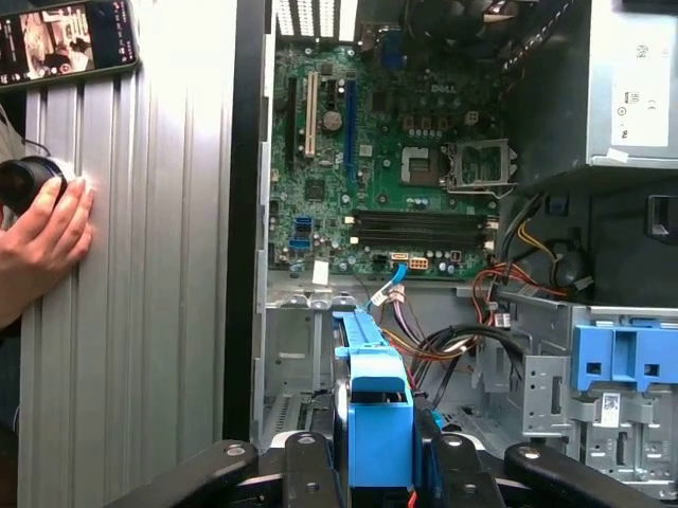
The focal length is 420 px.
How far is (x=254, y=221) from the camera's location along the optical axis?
0.287 metres

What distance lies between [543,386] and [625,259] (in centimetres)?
17.8

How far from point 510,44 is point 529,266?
8.89 inches

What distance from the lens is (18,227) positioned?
1.296 feet

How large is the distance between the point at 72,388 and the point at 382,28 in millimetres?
504

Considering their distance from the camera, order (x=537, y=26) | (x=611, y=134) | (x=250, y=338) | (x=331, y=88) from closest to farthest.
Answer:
(x=250, y=338) < (x=611, y=134) < (x=537, y=26) < (x=331, y=88)

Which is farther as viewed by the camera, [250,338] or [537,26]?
[537,26]

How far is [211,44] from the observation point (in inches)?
17.97

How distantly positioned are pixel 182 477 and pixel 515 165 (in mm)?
417

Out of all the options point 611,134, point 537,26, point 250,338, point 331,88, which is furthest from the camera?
point 331,88

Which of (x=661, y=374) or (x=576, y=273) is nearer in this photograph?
(x=661, y=374)

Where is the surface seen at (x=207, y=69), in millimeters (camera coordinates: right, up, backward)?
(-145, 209, -456)

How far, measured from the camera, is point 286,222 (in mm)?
442

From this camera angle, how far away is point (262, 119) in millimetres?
289

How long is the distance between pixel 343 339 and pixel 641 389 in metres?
0.230

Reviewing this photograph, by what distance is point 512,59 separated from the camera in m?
0.437

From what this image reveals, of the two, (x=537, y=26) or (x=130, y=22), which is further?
(x=130, y=22)

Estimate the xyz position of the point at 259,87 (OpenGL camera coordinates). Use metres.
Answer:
(-0.055, 0.118, -0.287)

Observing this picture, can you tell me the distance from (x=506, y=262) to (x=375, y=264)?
0.131m

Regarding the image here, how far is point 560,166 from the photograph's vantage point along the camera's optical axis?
1.123ft

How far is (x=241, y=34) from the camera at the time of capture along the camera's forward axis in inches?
11.19

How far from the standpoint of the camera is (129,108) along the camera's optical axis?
45.5cm

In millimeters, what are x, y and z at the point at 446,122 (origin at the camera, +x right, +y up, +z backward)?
(113, 144, -439)
